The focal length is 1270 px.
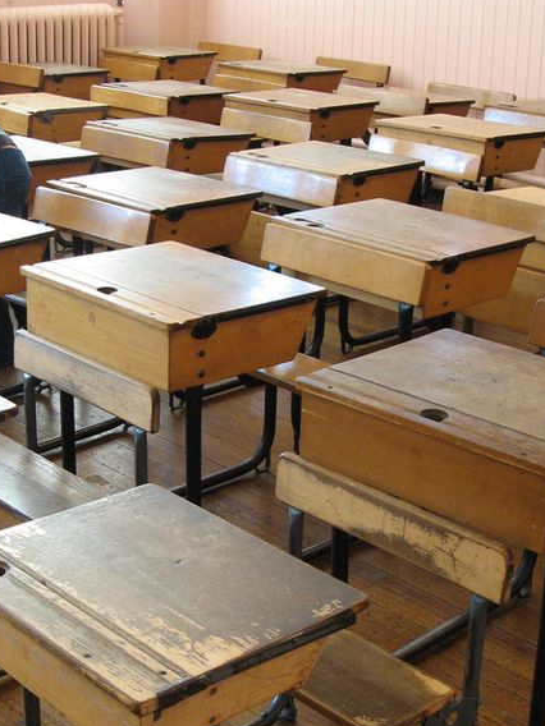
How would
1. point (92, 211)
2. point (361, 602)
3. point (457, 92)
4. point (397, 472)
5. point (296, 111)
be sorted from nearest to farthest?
point (361, 602), point (397, 472), point (92, 211), point (296, 111), point (457, 92)

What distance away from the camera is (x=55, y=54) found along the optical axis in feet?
28.6

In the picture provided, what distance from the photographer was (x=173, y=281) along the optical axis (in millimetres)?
3211

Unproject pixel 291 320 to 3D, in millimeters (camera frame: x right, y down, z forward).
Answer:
(46, -105, 3150)

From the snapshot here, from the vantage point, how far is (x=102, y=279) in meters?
3.21

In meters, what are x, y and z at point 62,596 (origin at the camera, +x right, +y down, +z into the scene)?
(-0.32, 0.35, 1.90)

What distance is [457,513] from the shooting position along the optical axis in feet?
7.58

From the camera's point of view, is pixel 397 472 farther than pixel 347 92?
No

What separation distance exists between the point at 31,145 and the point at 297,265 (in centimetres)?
180

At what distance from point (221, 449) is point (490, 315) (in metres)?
0.97

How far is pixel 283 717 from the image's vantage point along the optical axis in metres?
2.72

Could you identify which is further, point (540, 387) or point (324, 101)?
point (324, 101)

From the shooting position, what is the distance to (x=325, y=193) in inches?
177

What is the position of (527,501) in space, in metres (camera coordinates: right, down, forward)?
(0.44, 0.24, 2.18)

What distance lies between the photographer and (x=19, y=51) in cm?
849

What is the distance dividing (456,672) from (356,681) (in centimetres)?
77

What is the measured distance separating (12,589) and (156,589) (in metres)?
0.22

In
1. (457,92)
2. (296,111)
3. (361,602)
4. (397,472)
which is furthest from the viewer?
(457,92)

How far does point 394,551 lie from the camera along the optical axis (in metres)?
2.34

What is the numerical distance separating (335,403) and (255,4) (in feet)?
23.1

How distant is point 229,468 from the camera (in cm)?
399

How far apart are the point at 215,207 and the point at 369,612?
1.50 meters

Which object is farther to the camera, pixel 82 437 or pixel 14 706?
pixel 82 437
